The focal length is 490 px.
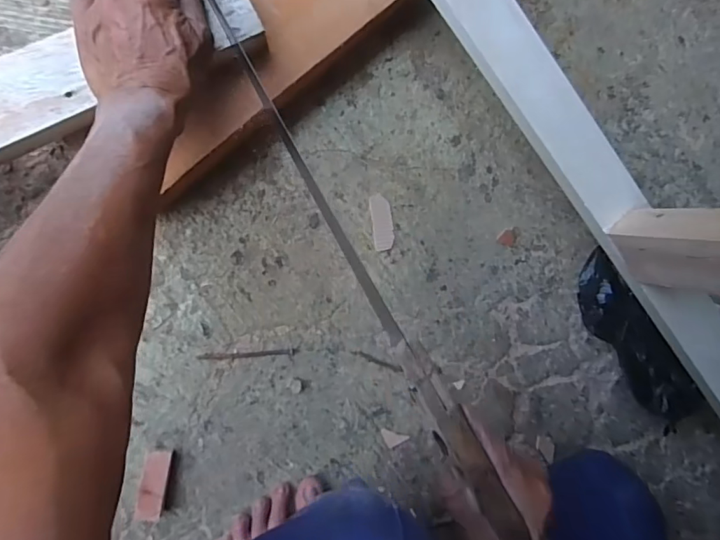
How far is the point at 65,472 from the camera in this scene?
0.211 meters

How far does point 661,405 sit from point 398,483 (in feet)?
1.043

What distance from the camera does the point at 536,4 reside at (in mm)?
557

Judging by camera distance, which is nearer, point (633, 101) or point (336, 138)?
point (336, 138)

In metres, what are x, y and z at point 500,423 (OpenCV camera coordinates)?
(0.172, 0.184, 0.606)

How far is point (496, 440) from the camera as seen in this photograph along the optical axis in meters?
0.355

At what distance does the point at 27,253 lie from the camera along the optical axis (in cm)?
26.1

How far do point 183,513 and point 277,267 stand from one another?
277 millimetres

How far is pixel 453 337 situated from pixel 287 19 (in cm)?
39.3

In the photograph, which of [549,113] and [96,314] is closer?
[96,314]

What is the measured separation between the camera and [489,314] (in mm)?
590

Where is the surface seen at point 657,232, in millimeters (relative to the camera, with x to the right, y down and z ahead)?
(279, -36, 439)

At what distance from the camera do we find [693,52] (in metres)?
0.596

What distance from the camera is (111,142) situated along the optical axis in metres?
0.327

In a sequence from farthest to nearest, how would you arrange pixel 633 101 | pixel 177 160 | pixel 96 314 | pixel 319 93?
pixel 633 101
pixel 319 93
pixel 177 160
pixel 96 314

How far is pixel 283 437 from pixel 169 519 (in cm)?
14.1

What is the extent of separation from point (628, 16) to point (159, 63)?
0.566 metres

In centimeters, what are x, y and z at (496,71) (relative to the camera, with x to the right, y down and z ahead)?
(13.5, -19.7, 45.6)

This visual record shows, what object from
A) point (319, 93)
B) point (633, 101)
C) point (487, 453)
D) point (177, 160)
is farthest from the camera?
point (633, 101)

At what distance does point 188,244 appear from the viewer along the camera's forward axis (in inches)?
20.68

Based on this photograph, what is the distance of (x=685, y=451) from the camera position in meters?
0.661

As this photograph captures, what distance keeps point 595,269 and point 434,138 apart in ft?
0.838

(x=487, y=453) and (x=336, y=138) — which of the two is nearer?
(x=487, y=453)
